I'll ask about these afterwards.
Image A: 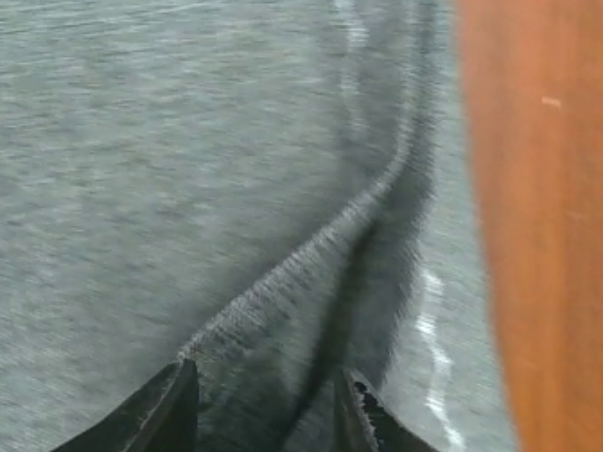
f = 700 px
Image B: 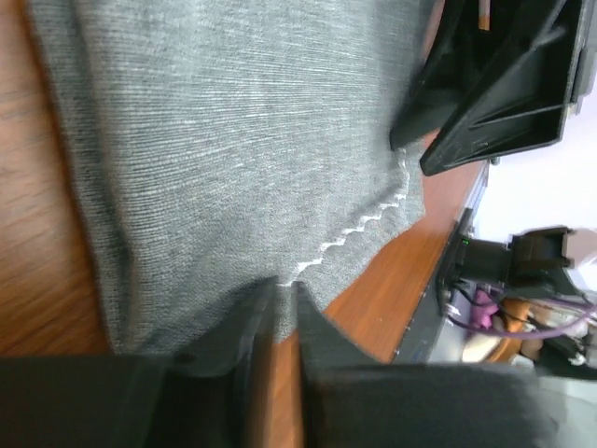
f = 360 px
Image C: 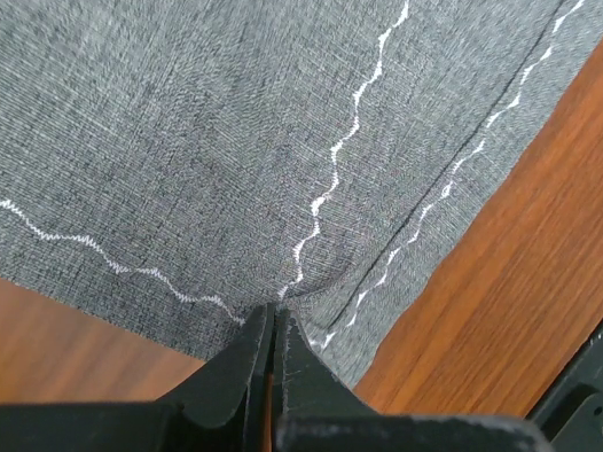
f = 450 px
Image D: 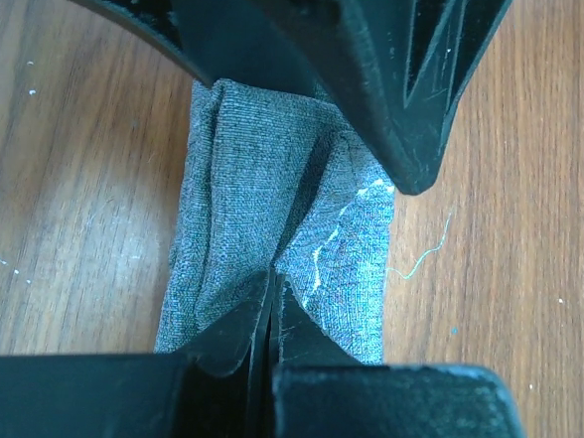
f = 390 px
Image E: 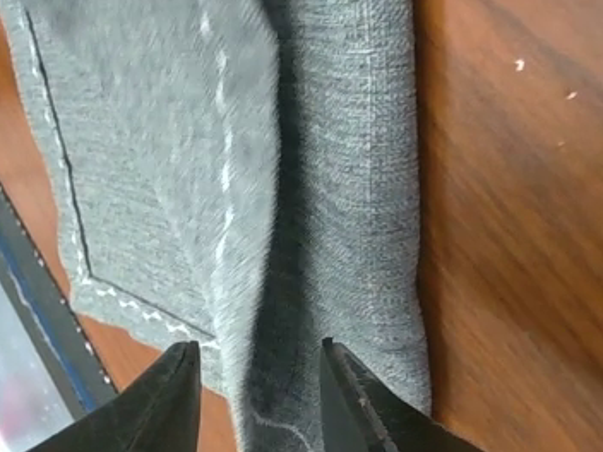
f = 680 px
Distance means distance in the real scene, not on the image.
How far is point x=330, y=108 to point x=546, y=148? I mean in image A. 67 mm
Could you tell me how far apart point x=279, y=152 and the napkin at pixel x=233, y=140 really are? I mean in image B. 28 mm
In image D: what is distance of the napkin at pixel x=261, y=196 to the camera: 136 mm
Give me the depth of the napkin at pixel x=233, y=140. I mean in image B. 123 mm
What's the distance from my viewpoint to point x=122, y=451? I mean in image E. 83 mm
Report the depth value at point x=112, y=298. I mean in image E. 328 mm
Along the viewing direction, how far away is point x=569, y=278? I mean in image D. 210 mm
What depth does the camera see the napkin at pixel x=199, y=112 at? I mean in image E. 202 mm
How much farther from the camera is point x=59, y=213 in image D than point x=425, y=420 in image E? 47 mm
